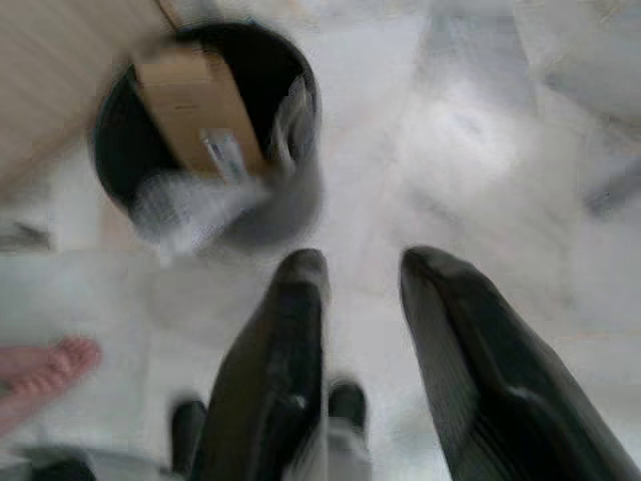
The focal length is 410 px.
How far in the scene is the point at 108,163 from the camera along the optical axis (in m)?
0.466

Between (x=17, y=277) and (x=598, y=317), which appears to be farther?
(x=17, y=277)

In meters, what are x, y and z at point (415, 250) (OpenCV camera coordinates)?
(0.022, 0.003, 0.094)

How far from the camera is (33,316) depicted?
0.747 metres

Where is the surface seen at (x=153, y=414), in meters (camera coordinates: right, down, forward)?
(-0.269, 0.286, 0.656)

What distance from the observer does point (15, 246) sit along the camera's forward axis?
798 mm

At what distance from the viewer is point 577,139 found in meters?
0.678

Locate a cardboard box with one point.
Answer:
(186, 99)

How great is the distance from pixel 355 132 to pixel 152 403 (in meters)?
0.563

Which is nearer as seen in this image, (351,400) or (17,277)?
(351,400)

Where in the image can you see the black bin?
(205, 129)

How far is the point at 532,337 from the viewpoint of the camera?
2.46 inches

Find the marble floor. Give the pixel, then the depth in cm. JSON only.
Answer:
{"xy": [482, 150], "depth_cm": 68.7}

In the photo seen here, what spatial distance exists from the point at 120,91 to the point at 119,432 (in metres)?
0.523

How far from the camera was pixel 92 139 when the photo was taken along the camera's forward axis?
0.461 meters

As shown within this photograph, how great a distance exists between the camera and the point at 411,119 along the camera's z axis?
706 millimetres

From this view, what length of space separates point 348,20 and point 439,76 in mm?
200

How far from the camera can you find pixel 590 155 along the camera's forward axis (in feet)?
2.199

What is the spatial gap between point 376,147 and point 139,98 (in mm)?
374
